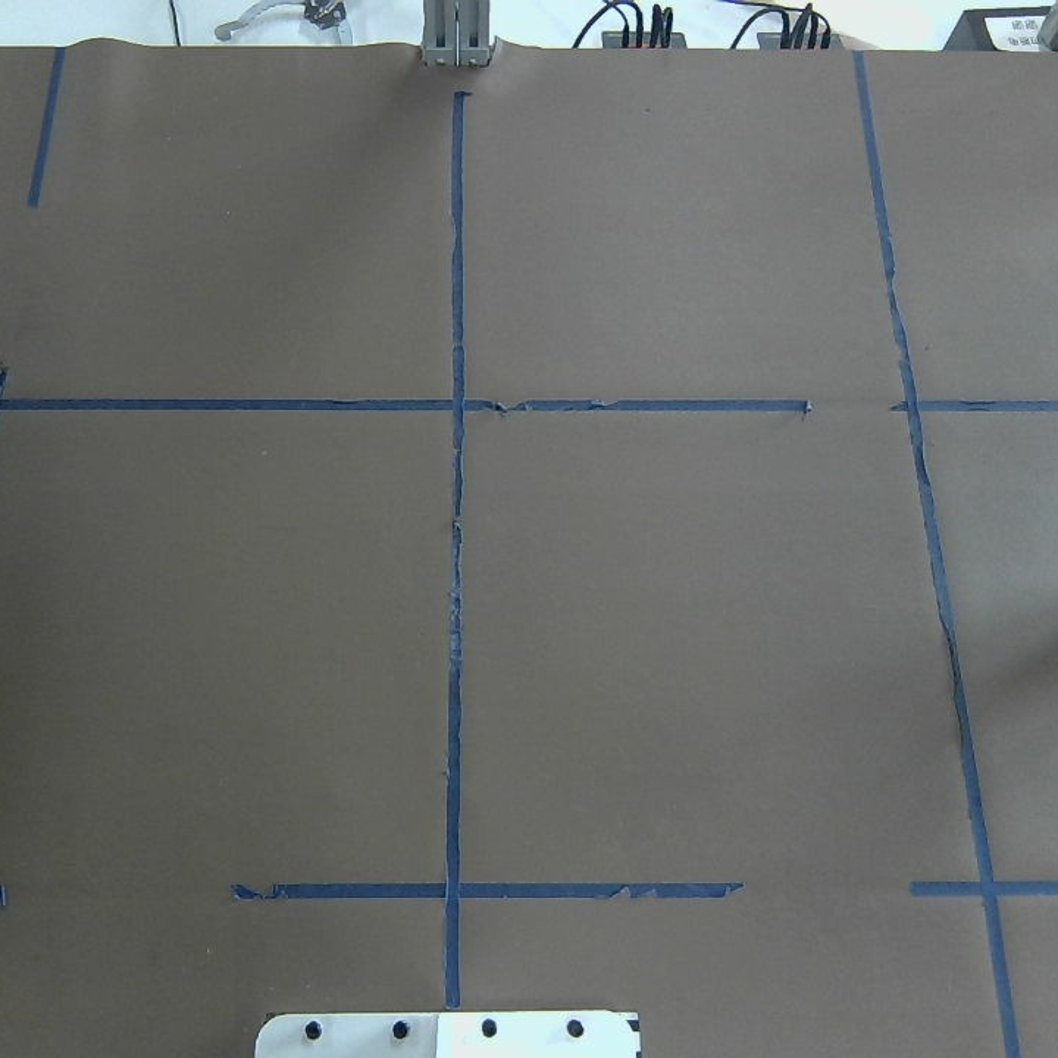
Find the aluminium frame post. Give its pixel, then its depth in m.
(456, 31), 0.986 m
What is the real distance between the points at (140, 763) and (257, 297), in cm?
42.3
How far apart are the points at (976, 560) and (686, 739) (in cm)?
29.3
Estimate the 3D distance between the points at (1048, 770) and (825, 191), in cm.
55.5
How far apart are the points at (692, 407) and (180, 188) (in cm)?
52.5
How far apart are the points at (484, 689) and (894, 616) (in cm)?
33.8
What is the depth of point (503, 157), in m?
0.990
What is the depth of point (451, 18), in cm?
96.7
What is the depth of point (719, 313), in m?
0.936
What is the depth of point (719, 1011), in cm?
73.2
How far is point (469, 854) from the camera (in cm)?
76.6
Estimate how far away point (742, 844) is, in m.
0.769
